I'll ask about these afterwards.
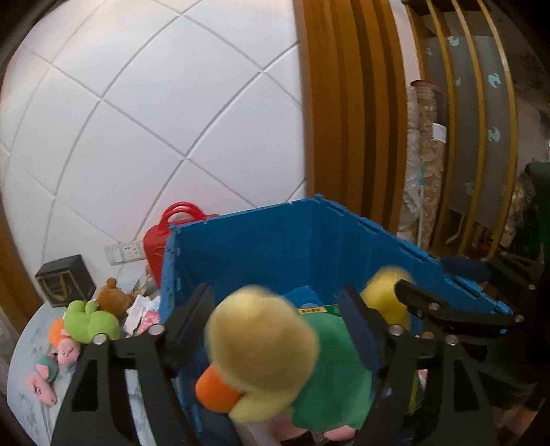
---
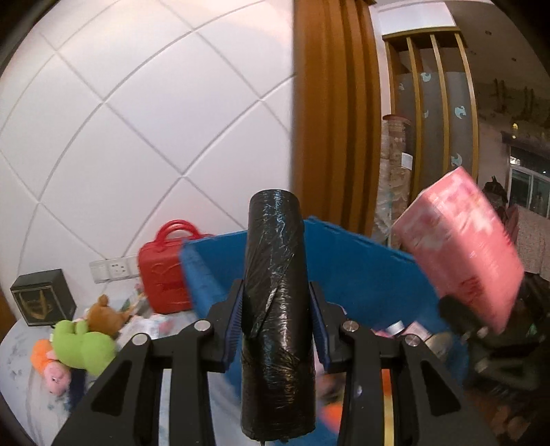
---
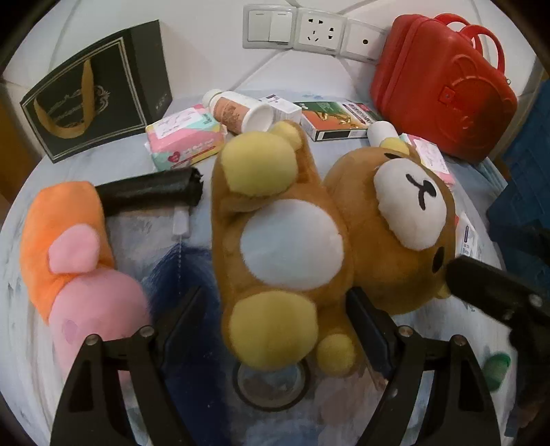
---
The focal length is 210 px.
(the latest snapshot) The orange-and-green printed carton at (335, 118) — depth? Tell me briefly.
Looks like 10.1 inches.
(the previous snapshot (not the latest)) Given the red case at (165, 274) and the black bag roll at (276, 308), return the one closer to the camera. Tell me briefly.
The black bag roll, it seems.
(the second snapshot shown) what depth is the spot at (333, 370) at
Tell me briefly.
2.5 inches or so.
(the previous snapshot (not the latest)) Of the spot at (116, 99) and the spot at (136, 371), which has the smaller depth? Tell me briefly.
Should be the spot at (136, 371).
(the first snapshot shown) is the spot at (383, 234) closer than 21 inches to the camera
Yes.
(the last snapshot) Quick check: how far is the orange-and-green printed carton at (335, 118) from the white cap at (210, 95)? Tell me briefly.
~6.8 inches
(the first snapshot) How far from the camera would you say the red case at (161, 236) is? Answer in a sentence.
I'd say 22.2 inches.
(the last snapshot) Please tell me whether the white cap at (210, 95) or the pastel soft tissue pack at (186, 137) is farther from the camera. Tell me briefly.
The white cap, I'd say.
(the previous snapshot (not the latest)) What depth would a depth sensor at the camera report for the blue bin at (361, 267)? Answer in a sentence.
It's roughly 19.4 inches from the lens.
